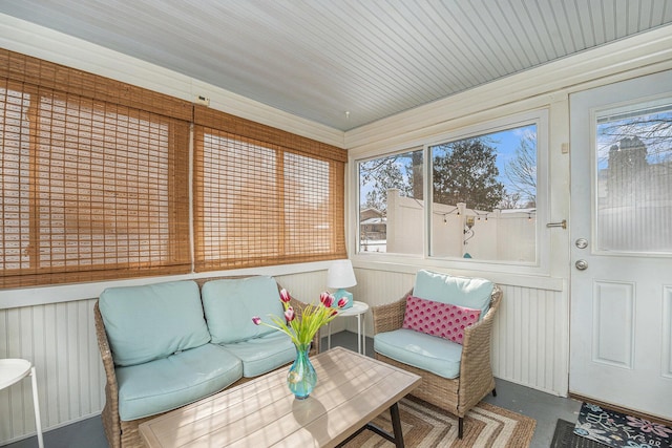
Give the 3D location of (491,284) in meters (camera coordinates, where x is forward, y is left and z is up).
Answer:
(2.34, -1.19, -0.46)

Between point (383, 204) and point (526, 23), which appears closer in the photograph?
point (526, 23)

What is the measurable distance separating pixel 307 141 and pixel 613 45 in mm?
2592

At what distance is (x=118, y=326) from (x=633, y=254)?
339 cm

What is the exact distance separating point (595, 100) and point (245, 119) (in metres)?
2.79

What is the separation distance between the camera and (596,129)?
2.20m

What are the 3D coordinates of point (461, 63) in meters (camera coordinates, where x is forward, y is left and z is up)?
(2.33, -0.95, 1.22)

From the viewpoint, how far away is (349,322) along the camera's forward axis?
3838mm

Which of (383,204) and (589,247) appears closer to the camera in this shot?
(589,247)

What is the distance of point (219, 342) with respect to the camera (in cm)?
229

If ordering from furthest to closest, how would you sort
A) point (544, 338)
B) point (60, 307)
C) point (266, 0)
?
point (544, 338), point (60, 307), point (266, 0)

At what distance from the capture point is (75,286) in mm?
2021

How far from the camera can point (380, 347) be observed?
2.32m

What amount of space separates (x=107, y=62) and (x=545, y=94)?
3217 mm

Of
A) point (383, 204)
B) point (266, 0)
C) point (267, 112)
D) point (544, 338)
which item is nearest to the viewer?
point (266, 0)

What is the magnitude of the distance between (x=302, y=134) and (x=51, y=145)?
2.10m

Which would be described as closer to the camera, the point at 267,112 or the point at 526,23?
the point at 526,23

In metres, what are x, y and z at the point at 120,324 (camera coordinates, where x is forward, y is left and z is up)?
(1.93, 1.36, -0.63)

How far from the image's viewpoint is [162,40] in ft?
6.75

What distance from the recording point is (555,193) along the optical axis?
2.32 meters

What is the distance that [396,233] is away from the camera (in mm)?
3496

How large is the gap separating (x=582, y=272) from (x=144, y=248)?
3255 mm

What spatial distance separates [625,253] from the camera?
209 centimetres
